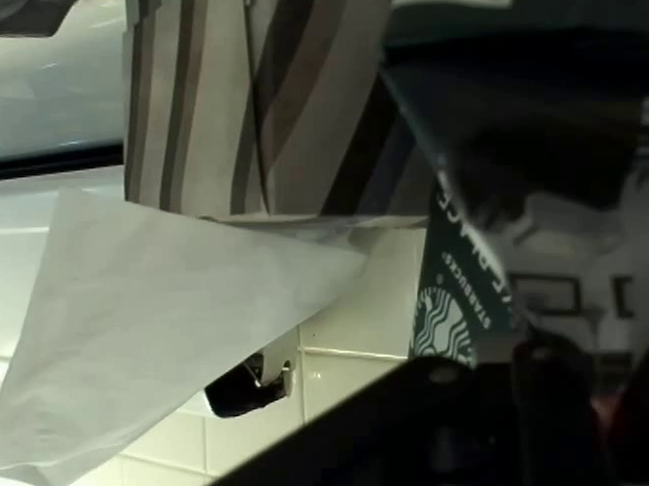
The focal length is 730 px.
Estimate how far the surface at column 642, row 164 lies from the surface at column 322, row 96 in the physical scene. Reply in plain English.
Roughly 128 millimetres.
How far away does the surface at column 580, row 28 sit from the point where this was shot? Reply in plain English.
89 millimetres.
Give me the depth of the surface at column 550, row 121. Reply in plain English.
Around 94 millimetres.
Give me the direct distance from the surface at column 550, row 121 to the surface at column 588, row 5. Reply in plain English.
My estimate is 16 millimetres.
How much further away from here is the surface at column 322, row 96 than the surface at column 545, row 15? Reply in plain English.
About 118 millimetres.
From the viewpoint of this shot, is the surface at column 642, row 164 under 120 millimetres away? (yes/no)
yes
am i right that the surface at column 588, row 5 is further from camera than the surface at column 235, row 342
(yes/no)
no
